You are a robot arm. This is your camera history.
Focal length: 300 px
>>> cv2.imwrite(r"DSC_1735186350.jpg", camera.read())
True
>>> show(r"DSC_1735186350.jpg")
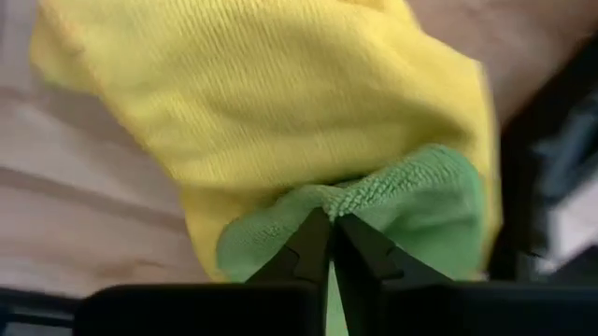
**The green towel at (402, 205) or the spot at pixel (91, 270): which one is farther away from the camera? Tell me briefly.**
Looks like the spot at pixel (91, 270).

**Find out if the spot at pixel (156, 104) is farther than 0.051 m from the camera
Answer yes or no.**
Yes

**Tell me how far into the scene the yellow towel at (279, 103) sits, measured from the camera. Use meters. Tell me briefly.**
The yellow towel at (279, 103) sits about 0.109 m away.

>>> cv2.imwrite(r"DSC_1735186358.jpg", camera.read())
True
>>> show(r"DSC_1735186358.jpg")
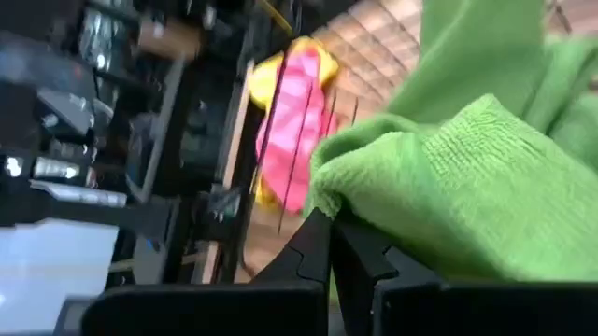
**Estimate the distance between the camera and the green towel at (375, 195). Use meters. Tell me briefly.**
0.087 m, roughly.

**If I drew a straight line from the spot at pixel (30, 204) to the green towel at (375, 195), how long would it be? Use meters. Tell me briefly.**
Roughly 0.613 m in a straight line.

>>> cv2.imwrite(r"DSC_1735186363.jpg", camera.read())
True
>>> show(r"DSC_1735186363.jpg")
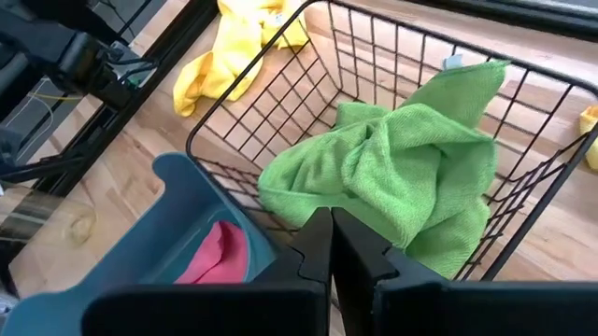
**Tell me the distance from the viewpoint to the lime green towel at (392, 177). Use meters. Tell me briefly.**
Looks like 0.252 m.

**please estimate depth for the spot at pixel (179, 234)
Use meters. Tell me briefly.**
Somewhere near 0.411 m.

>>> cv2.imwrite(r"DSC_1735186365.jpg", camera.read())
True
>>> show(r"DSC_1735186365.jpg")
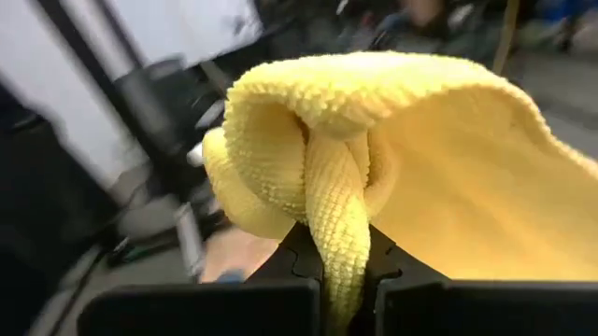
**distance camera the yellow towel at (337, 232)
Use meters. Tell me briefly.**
Roughly 0.074 m.

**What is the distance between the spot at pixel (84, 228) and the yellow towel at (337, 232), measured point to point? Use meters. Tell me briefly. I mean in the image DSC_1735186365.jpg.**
Best guess: 0.883 m.

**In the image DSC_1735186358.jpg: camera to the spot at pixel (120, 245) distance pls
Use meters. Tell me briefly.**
Maybe 2.756 m.

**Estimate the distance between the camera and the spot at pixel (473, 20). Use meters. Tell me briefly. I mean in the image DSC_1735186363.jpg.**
The camera is 0.384 m from the spot at pixel (473, 20).

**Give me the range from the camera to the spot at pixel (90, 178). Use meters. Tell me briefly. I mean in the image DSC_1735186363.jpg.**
I'd say 0.552 m.

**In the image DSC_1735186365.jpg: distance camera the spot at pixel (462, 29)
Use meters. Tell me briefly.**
Roughly 2.287 m.

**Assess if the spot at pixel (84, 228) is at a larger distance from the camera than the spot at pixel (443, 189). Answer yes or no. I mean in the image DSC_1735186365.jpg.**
Yes

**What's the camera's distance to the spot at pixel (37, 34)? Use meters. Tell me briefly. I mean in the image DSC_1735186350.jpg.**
Estimated at 0.108 m.

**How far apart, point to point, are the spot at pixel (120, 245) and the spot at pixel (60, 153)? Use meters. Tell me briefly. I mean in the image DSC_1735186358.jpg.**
Roughly 0.964 m.

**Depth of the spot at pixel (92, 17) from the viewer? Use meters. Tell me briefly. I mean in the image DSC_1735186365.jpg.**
Around 2.534 m.

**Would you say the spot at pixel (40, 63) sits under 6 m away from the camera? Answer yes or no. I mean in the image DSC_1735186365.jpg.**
Yes

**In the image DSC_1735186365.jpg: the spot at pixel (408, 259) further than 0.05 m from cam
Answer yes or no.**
Yes

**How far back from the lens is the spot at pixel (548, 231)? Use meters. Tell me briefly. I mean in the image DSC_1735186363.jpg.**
Estimated at 0.274 m.

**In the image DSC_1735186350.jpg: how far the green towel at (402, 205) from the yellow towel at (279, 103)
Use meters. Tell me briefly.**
~0.058 m

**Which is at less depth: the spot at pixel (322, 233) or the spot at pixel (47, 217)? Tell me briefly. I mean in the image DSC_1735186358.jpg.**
the spot at pixel (322, 233)

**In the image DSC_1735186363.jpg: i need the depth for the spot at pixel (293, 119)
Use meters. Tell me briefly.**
About 0.423 m from the camera.

